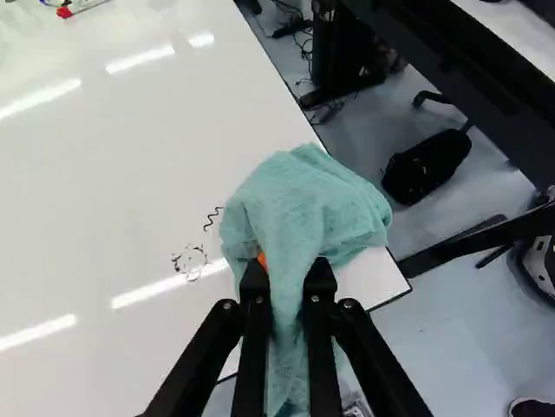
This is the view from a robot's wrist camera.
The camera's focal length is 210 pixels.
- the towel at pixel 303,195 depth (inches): 6.0
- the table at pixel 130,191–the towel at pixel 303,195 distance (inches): 9.0
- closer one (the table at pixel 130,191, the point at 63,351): point at 63,351
